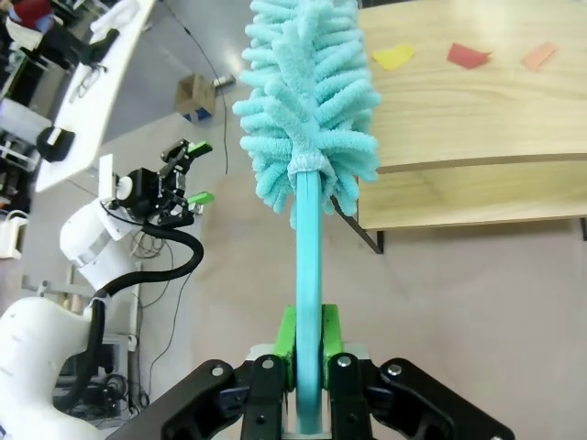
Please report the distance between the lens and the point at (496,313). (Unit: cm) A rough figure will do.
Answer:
approx. 46 cm
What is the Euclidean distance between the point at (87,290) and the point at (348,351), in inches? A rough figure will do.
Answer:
approx. 78 in
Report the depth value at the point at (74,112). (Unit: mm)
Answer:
approx. 1323 mm
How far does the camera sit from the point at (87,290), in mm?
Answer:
approx. 1656 mm
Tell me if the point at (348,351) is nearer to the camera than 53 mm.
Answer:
no
